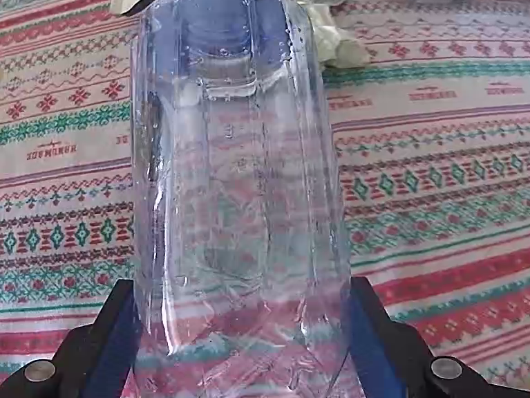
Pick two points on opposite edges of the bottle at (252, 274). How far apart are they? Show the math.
Real span ≈ 5.8 cm
Edge pixels: (135, 279), (349, 271)
Span in the image = √((349 − 135)² + (279 − 271)²) = 214 px
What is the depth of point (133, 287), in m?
0.11
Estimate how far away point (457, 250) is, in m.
0.23
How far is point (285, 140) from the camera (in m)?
0.12
